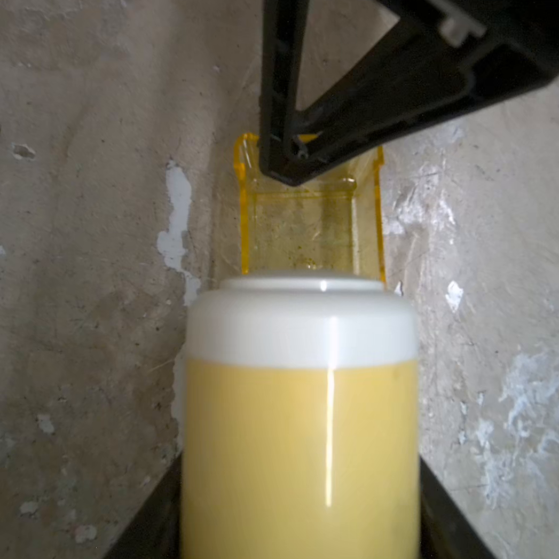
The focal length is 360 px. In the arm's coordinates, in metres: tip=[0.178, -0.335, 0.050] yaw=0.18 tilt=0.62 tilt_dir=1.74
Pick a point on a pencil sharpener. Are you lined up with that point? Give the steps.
Pencil sharpener: pixel (301, 412)
Spot straight below the gripper: (302, 414)
Gap right in the image ~ 0.000 m
Gap up in the image ~ 0.021 m
Image right, in the arm's axes = (cos(yaw), sin(yaw)) = (cos(0.18), sin(0.18)) = (0.984, 0.179)
Image up, in the arm's axes = (-sin(yaw), cos(yaw)) = (-0.179, 0.984)
Move = gap right * image right + gap up * image up = 0.000 * (0.984, 0.179) + 0.021 * (-0.179, 0.984) = (-0.004, 0.021) m
Target = tip + move = (0.178, -0.335) + (-0.004, 0.021) = (0.174, -0.314) m
Distance to move = sqrt((-0.004)**2 + 0.021**2) = 0.021 m
Lined up (within 0.02 m)? 0.021 >= 0.02, so no
